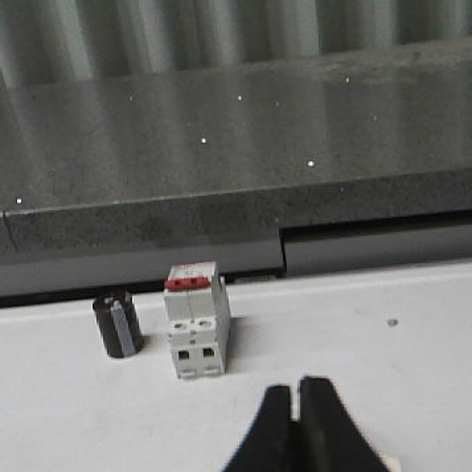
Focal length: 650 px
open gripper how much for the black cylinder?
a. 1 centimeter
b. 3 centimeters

b. 3 centimeters

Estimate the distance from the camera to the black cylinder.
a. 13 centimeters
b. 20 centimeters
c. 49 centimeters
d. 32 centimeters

c. 49 centimeters

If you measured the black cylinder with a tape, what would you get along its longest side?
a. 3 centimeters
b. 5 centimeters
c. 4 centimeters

b. 5 centimeters

